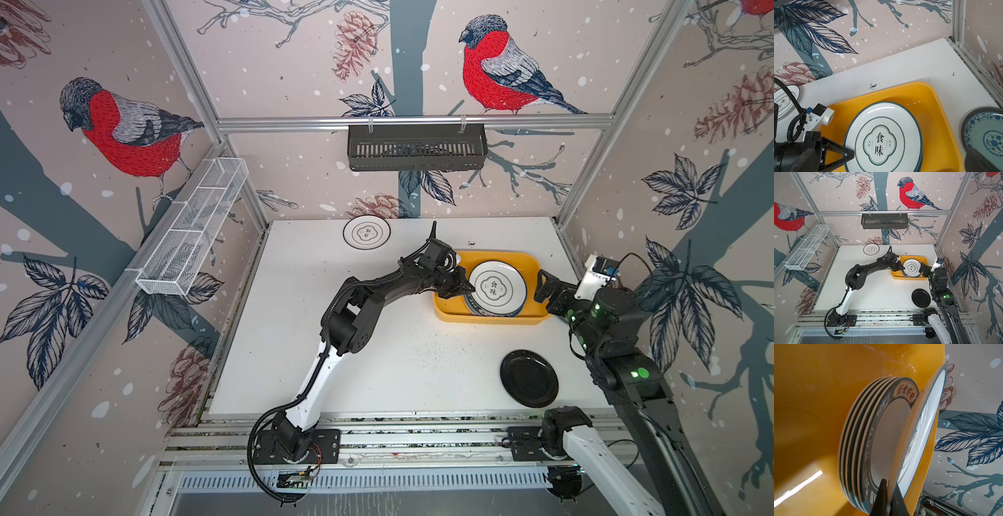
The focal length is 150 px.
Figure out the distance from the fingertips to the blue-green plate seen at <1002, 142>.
363 millimetres
